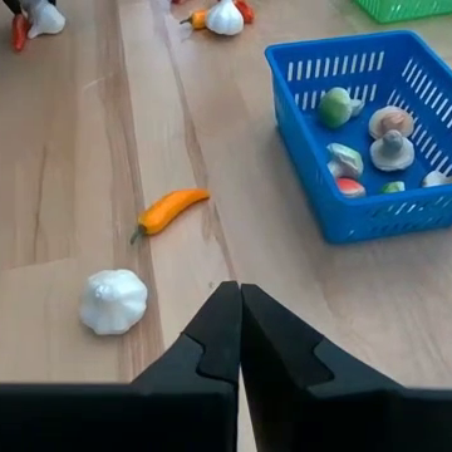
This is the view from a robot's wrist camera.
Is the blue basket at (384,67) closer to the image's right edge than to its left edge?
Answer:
Yes.
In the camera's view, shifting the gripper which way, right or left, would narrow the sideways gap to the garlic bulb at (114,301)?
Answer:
Left.
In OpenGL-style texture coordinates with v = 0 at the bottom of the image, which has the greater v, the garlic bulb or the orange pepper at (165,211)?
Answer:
The orange pepper.
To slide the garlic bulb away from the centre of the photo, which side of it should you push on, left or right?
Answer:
Right.
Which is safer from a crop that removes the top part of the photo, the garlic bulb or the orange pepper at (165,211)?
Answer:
The garlic bulb.
